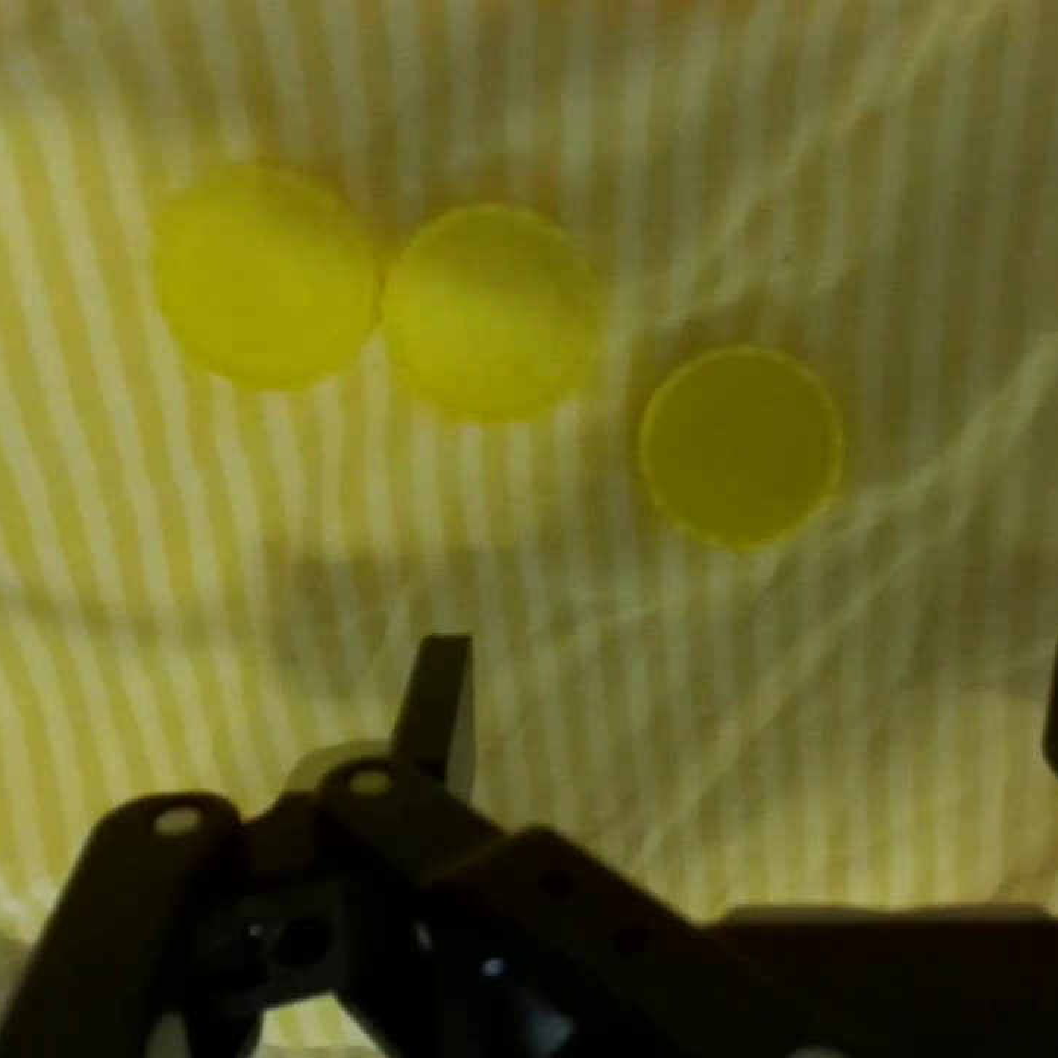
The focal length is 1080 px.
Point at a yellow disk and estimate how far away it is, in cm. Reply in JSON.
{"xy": [741, 423], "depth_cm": 16.8}
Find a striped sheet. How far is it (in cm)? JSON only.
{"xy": [41, 578], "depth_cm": 17.5}
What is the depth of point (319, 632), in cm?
18.2
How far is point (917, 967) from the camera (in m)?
0.090
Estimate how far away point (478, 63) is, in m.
0.146
